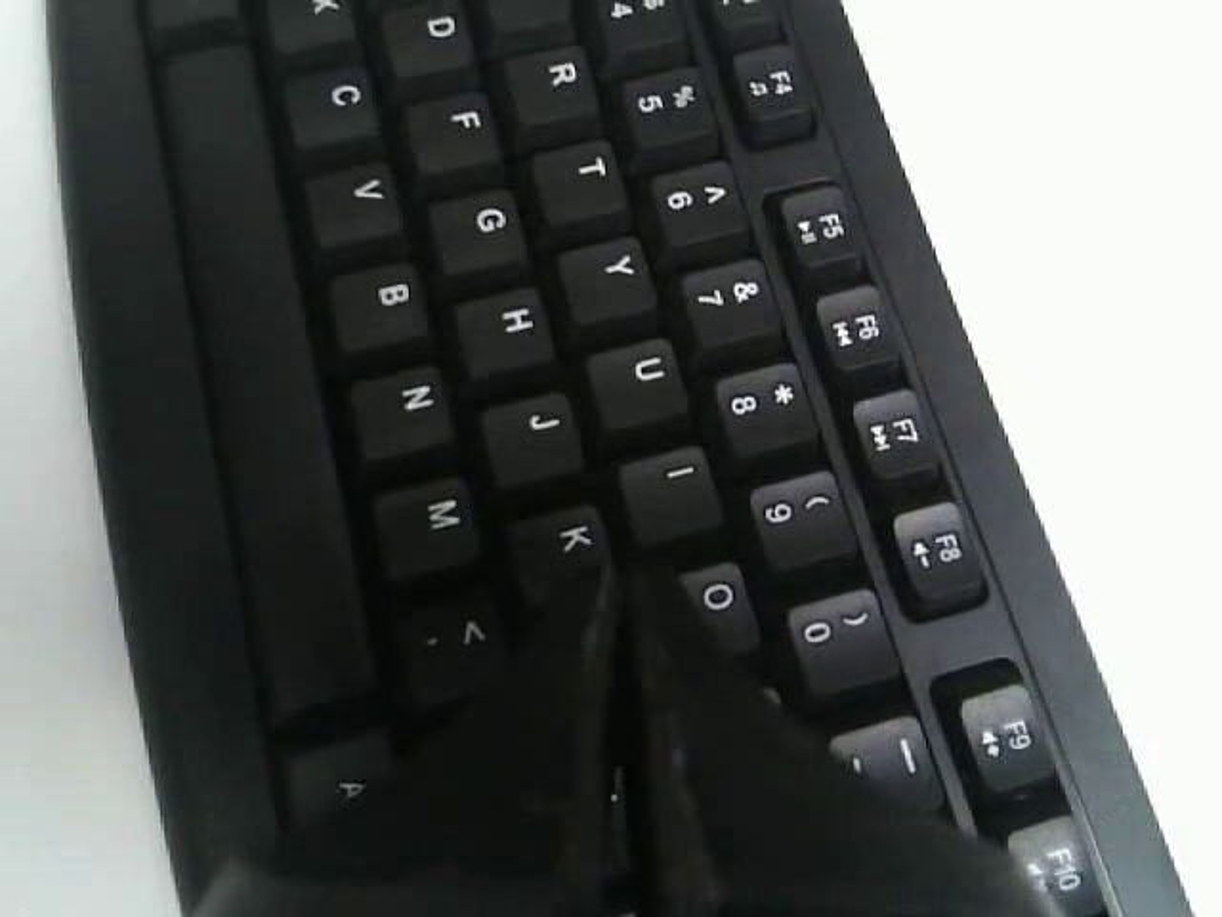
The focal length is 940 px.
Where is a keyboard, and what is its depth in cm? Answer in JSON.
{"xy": [478, 251], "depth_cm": 15.9}
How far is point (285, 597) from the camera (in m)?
0.144
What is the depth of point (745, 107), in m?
0.167
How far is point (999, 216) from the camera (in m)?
0.185
